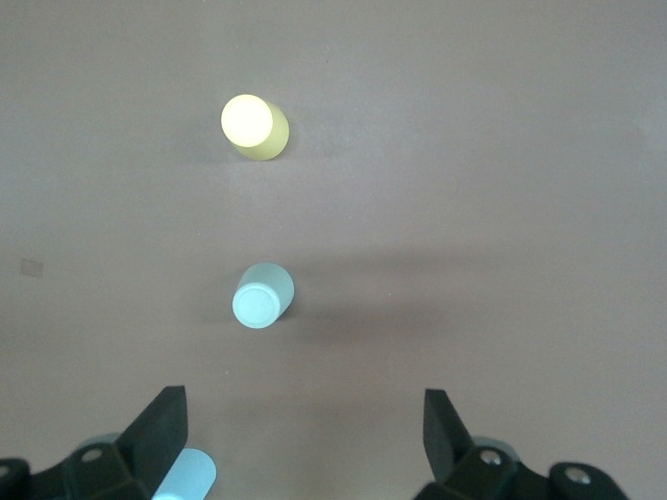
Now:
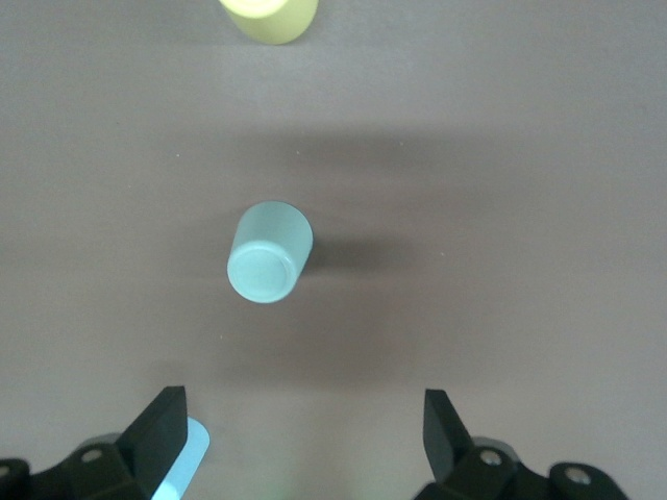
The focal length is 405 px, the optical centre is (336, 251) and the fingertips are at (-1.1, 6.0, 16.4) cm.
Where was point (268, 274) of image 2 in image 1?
[260, 306]
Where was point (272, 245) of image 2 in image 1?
[264, 285]
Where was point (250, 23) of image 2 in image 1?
[247, 149]
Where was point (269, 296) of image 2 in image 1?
[262, 323]
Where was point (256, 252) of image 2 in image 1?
[252, 290]
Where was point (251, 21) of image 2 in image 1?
[248, 148]
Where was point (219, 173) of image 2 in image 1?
[227, 244]
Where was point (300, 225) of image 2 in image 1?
[285, 278]
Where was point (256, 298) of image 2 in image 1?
[253, 325]
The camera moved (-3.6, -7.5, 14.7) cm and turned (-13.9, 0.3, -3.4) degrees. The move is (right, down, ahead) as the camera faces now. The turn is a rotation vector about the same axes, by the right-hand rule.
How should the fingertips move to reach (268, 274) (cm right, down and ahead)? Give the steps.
In image 1: (260, 306)
Lens distortion: small
Corrected for the turn = (260, 306) rotated by (13.9, -0.3, 3.4) degrees = (258, 203)
Parallax in y = 203 - 274 = -71 px
Pixels from centre = 203 - 251 = -48 px
Depth = (focal length · move down - pixels from centre · move ahead) / parallax = (405 · (-7.5) - (-48) · 14.7) / (-71) = (-3037.5 - (-705.6)) / (-71) = -2331.9 / (-71) = 32.8 cm
Right of the camera = (x - centre x) · depth / focal length = (268 - 336) · 32.8 / 405 = -5.5 cm
Down from the camera = (y - centre y) · depth / focal length = (274 - 251) · 32.8 / 405 = 1.9 cm
From the fingertips = (right, down, depth) - fingertips = (-5.5, 1.9, 32.8) - (-1.1, 6.0, 16.4) = (-4.4, -4.1, 16.4) cm
Between the fingers? no
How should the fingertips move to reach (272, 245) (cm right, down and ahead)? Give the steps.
In image 1: (264, 285)
Lens distortion: small
Corrected for the turn = (264, 285) rotated by (13.9, -0.3, 3.4) degrees = (262, 182)
Parallax in y = 182 - 245 = -63 px
Pixels from centre = 182 - 251 = -69 px
Depth = (focal length · move down - pixels from centre · move ahead) / parallax = (405 · (-7.5) - (-69) · 14.7) / (-63) = (-3037.5 - (-1014.3)) / (-63) = -2023.2 / (-63) = 32.1 cm
Right of the camera = (x - centre x) · depth / focal length = (272 - 336) · 32.1 / 405 = -5.1 cm
Down from the camera = (y - centre y) · depth / focal length = (245 - 251) · 32.1 / 405 = -0.5 cm
From the fingertips = (right, down, depth) - fingertips = (-5.1, -0.5, 32.1) - (-1.1, 6.0, 16.4) = (-4.0, -6.5, 15.7) cm
Between the fingers? no
